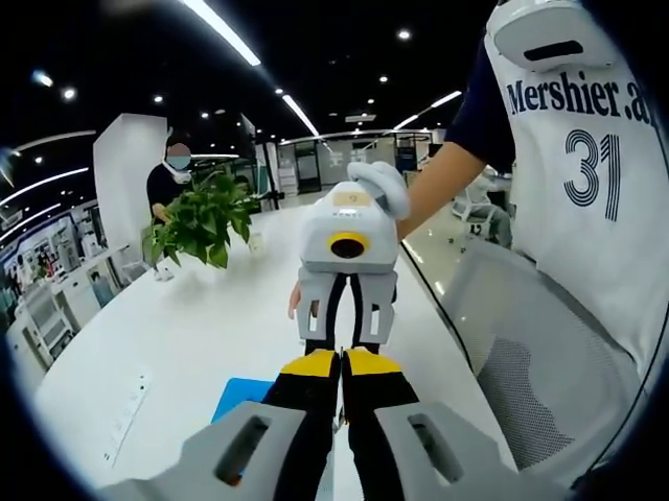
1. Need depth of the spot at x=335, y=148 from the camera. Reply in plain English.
The estimated depth of the spot at x=335, y=148 from the camera is 5042 mm.
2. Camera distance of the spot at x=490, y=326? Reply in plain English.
The photo places the spot at x=490, y=326 at a depth of 298 mm.
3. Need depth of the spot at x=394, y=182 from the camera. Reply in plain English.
From where the picture was taken, the spot at x=394, y=182 is about 168 mm away.
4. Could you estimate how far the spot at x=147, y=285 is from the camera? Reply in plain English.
The spot at x=147, y=285 lies at roughly 661 mm from the camera.
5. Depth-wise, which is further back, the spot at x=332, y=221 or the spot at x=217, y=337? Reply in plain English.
Out of the spot at x=332, y=221 and the spot at x=217, y=337, the one further from the camera is the spot at x=217, y=337.
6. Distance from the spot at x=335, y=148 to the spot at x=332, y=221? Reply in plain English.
Taking depth into account, the spot at x=332, y=221 and the spot at x=335, y=148 are 5505 mm apart.
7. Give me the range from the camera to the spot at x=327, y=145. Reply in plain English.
The spot at x=327, y=145 is at a depth of 5008 mm.
